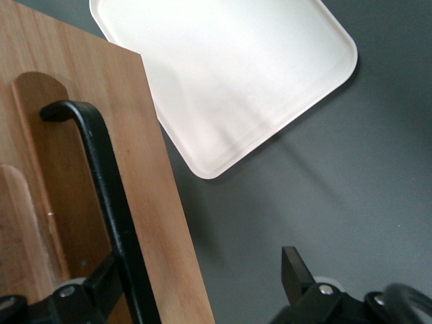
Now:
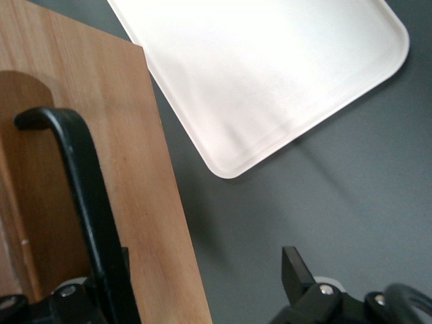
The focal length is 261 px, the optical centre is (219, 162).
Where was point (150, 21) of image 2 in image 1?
[134, 37]
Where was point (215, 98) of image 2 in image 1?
[195, 105]
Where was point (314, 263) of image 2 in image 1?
hidden
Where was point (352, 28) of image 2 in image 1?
[311, 41]
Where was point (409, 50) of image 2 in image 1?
[358, 59]
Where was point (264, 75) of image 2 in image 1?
[238, 84]
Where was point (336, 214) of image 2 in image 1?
[307, 207]
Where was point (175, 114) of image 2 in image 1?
[159, 121]
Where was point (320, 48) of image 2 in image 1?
[285, 59]
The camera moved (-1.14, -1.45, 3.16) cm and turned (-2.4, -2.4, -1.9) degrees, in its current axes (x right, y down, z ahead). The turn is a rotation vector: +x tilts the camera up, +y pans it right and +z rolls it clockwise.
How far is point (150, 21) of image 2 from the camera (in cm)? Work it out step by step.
Match in image 1: (134, 37)
Lens distortion: small
Corrected for the turn = (134, 37) rotated by (2.4, 2.4, 1.9) degrees = (149, 22)
Parallax in x = 149 - 150 = -1 px, too small to triangulate
Depth ≈ 39.1 cm
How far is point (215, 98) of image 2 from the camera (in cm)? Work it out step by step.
Match in image 1: (195, 105)
Lens distortion: small
Corrected for the turn = (195, 105) rotated by (2.4, 2.4, 1.9) degrees = (208, 93)
Parallax in x = 208 - 215 = -7 px, too small to triangulate
Depth ≈ 36.4 cm
